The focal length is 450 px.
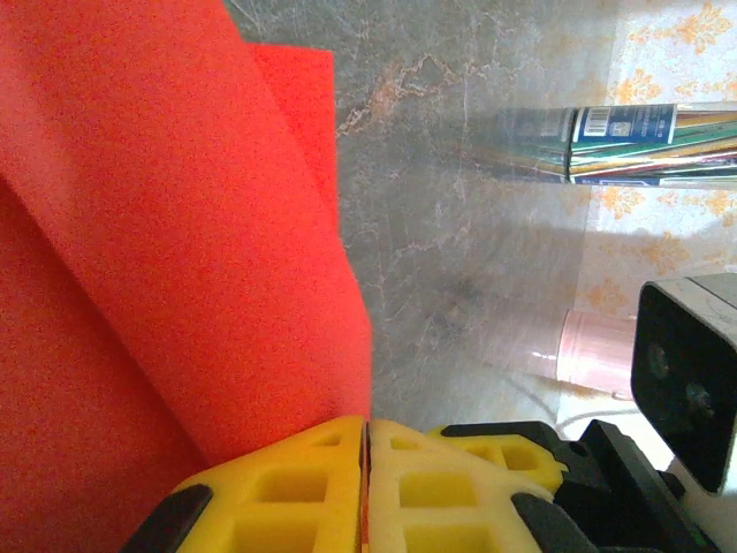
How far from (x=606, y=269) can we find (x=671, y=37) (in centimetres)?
30.8

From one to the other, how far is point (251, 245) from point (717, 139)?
40.1cm

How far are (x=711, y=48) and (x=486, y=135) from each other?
0.57 meters

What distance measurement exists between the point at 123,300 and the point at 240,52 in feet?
0.12

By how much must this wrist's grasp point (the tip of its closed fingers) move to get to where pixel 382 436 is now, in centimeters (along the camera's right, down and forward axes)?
(0.3, -0.5, -0.9)

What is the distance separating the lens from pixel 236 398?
0.07 m

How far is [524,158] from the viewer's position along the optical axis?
26.0 centimetres

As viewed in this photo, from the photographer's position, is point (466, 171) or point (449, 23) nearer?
point (449, 23)

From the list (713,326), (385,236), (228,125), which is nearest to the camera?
(228,125)

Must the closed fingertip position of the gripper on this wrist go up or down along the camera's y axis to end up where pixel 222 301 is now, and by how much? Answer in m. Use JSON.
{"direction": "up", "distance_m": 0.031}

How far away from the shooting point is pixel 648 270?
607mm

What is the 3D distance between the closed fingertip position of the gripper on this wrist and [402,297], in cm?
6.2

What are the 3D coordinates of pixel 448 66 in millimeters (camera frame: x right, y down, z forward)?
(29, -71, 152)

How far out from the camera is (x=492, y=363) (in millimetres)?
266

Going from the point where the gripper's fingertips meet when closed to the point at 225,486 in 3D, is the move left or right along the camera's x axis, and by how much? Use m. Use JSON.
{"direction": "left", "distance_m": 0.021}

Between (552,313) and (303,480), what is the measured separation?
421 millimetres

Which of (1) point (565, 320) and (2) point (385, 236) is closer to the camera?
(2) point (385, 236)

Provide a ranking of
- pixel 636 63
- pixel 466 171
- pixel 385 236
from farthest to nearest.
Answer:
pixel 636 63
pixel 466 171
pixel 385 236

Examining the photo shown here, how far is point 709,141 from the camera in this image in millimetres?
338

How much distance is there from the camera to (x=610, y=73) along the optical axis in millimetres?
617

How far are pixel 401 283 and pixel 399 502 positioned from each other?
0.09 m

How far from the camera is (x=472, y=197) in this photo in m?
0.19

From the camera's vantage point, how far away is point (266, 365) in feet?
0.24

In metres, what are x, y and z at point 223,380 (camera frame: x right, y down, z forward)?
(-0.021, 0.016, 0.069)

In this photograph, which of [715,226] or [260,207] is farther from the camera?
[715,226]

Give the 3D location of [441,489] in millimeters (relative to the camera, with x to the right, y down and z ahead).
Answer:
(12, 32, 69)

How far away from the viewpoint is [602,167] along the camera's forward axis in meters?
0.38
